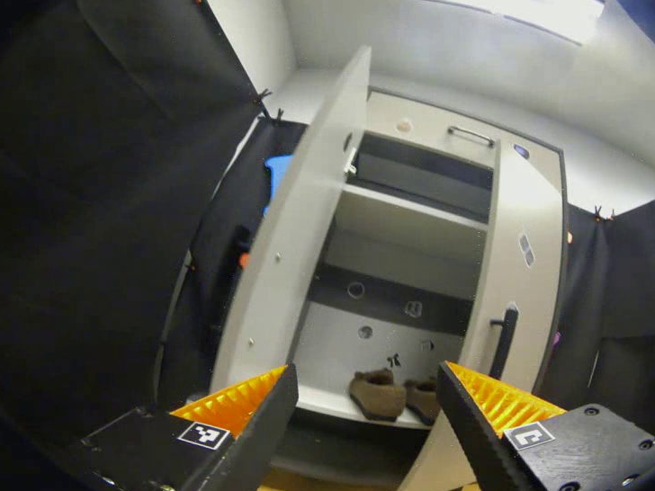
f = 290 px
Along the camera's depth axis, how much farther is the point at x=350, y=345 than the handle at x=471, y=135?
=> 16.9 centimeters
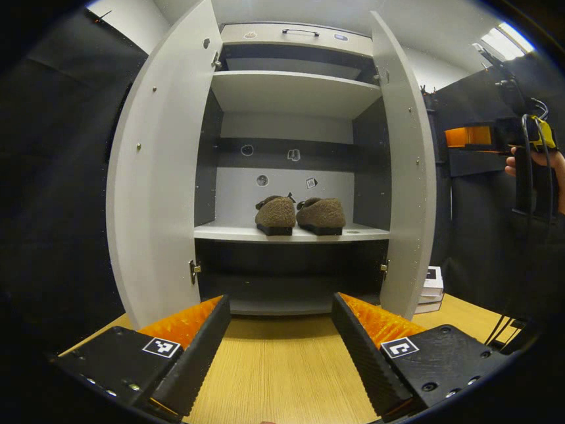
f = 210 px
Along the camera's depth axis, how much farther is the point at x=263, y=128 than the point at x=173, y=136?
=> 39.7 centimeters
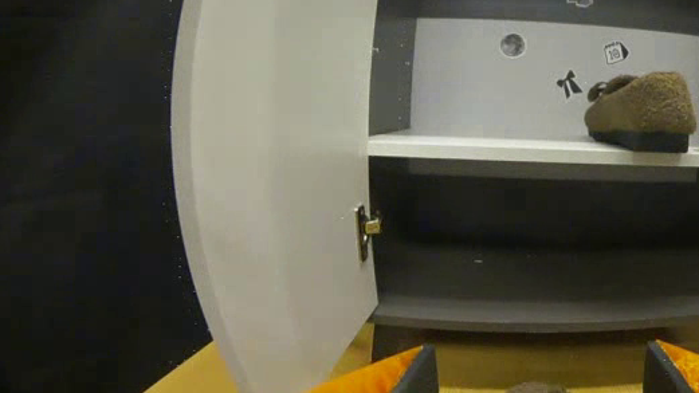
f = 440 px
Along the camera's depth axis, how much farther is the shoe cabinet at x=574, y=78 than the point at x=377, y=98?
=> 10.3 centimeters
